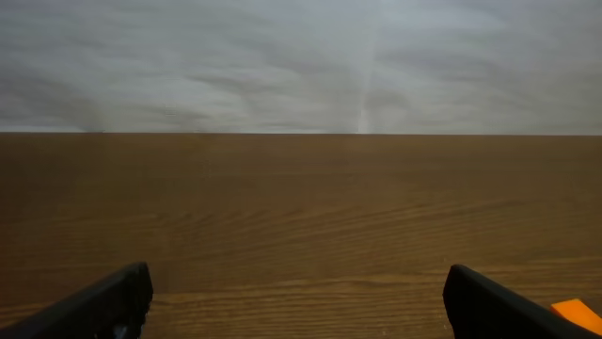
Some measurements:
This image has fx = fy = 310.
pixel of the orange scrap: (575, 312)
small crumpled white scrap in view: no
